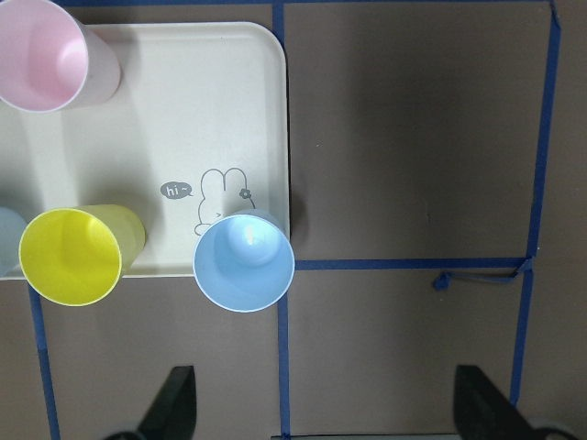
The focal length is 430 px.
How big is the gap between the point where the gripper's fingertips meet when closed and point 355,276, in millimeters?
256

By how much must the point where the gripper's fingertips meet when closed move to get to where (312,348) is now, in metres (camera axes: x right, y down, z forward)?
(0.004, 0.071, 0.268)

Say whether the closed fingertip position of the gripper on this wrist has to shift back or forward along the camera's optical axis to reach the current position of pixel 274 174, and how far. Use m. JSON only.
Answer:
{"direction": "forward", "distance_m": 0.228}

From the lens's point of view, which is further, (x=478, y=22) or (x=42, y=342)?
(x=42, y=342)

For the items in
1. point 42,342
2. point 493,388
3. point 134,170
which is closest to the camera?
point 493,388

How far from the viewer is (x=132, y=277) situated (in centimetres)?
39.7

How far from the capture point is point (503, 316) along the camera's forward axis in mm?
423

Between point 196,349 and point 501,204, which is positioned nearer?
point 501,204

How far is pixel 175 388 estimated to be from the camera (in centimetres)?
12.7

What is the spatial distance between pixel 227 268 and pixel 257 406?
16.4 cm

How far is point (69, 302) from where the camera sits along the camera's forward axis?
0.32 meters

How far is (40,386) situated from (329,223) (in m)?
0.34

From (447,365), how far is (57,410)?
0.40 metres

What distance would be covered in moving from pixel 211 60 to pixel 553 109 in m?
0.31

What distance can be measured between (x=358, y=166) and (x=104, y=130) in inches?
9.05

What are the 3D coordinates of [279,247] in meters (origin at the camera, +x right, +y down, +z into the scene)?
(-0.015, 0.024, 0.395)

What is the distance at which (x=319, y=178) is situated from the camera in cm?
39.2

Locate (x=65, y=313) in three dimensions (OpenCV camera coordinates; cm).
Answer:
(-22.5, 8.9, 41.6)

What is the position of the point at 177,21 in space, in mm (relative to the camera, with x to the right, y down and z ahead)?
(-101, -171, 361)

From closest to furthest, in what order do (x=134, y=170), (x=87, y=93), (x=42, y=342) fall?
(x=87, y=93)
(x=134, y=170)
(x=42, y=342)

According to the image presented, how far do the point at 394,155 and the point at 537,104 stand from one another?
5.25 inches

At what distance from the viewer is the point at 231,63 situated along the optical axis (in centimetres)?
36.7

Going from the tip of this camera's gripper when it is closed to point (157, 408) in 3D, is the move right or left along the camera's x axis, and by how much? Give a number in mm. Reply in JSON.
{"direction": "left", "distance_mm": 50}

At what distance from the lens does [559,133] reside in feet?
1.26

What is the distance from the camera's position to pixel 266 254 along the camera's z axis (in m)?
0.40

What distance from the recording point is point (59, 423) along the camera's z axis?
443 mm

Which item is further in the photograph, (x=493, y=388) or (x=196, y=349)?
(x=196, y=349)
